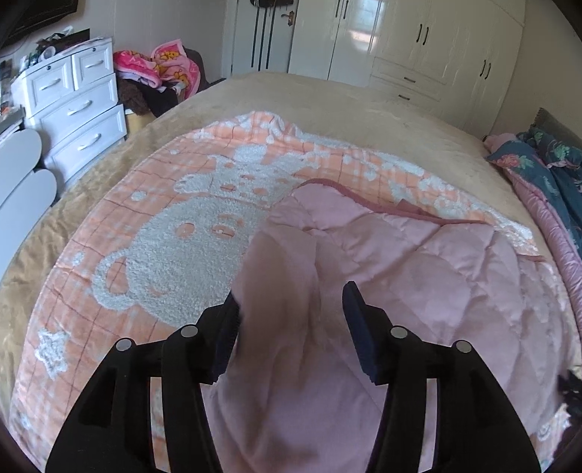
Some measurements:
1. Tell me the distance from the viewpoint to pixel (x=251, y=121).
About 40.3 centimeters.
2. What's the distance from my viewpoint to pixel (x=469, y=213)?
About 39.3 centimeters.
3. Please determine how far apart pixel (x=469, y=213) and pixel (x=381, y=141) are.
About 30.9 centimeters.
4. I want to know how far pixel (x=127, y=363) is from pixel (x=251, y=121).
About 43.9 centimeters.
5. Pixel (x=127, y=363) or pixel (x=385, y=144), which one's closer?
Pixel (x=127, y=363).
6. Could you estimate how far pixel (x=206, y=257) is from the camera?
About 24.7 centimeters.
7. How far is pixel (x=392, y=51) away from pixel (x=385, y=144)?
About 186.6 centimeters.
